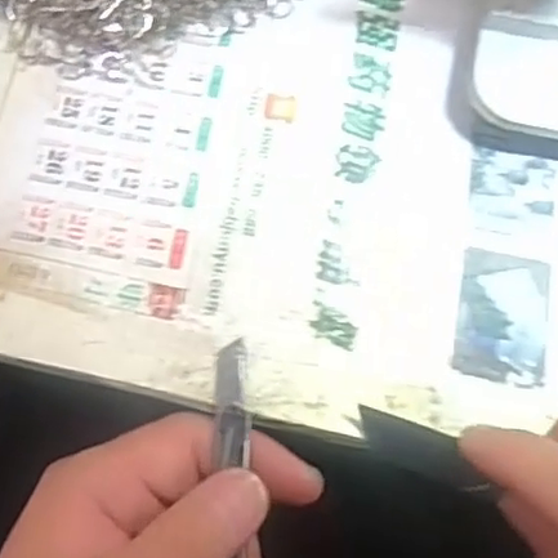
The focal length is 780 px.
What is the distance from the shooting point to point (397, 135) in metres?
0.30

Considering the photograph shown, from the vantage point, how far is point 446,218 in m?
0.29

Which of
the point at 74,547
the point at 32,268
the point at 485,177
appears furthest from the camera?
the point at 485,177

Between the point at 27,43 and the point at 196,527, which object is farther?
the point at 27,43

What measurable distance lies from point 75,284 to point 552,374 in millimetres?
165

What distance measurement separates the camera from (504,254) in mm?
293

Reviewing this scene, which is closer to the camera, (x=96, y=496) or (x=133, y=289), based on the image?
(x=96, y=496)

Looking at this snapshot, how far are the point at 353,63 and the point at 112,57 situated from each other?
94 mm

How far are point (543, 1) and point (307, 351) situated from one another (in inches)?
5.92

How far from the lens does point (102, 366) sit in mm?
268

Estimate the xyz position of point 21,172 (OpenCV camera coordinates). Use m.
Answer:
(-0.095, -0.039, 0.278)

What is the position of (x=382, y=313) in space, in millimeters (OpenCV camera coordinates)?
(35, 11, 283)

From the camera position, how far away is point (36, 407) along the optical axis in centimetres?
47.9

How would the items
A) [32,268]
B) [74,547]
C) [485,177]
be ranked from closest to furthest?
[74,547] → [32,268] → [485,177]

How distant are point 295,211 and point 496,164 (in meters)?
0.08

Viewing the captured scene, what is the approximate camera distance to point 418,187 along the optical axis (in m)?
0.29

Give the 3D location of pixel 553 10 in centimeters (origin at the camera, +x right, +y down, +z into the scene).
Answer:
(9.7, -9.6, 28.4)

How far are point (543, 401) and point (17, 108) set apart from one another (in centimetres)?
21.3

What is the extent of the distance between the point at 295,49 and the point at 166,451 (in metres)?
0.16

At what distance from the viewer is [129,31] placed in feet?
0.94

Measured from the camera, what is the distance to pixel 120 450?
25.9cm

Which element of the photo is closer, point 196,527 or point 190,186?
point 196,527

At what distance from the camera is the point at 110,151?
0.936 ft
